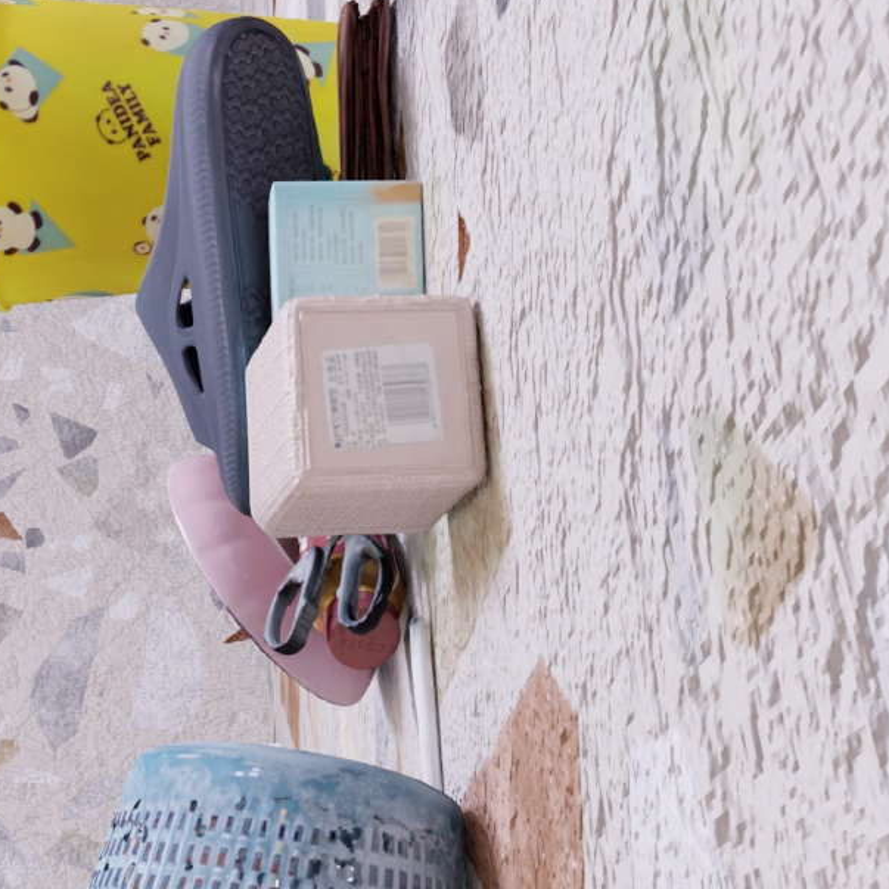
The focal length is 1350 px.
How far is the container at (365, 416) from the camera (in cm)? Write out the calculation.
Opposite edges: (245, 416), (483, 416)
Actual size ≈ 10.1 cm
Size in pixels = 483 - 245 = 238 px
Distance = focal length · actual size / size in pixels = 1350 · 10.1 / 238 = 57.3 cm
